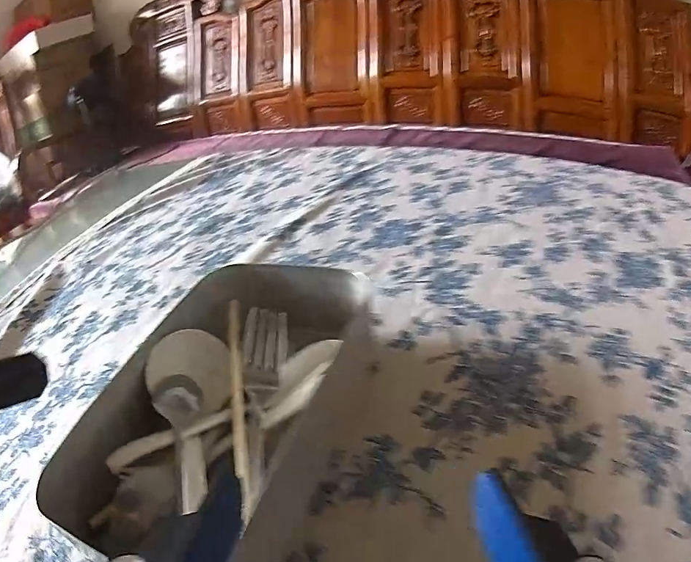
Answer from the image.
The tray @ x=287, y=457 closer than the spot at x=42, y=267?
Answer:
yep
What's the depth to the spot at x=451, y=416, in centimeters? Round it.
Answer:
24
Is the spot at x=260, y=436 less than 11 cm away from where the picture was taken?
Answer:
nope
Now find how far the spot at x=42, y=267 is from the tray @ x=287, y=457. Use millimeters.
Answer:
557
